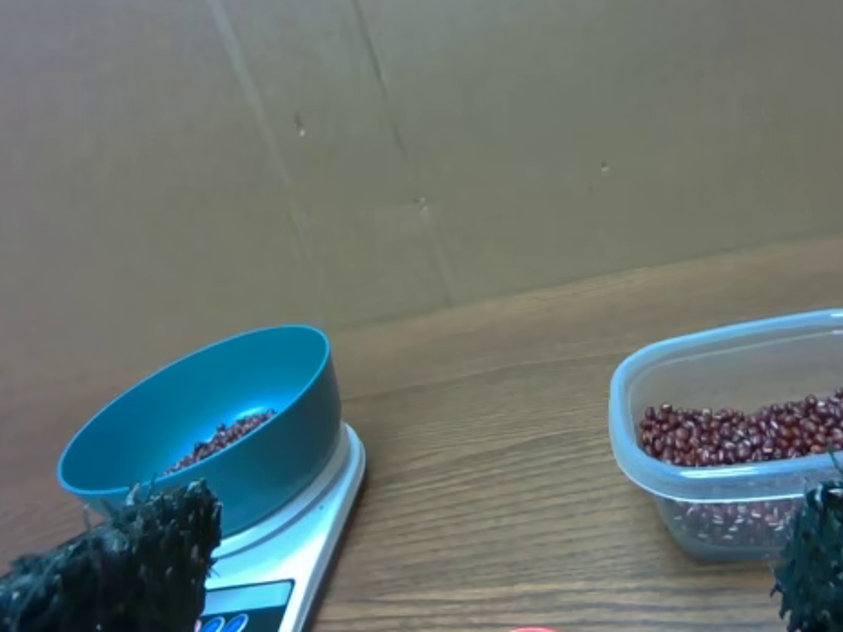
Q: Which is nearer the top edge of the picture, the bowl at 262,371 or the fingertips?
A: the bowl at 262,371
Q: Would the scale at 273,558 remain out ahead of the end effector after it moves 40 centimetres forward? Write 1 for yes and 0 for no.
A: 0
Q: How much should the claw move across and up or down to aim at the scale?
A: 13.7 centimetres to the left, 20.4 centimetres down
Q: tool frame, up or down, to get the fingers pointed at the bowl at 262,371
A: down
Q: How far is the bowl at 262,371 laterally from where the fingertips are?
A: 19.0 centimetres to the left
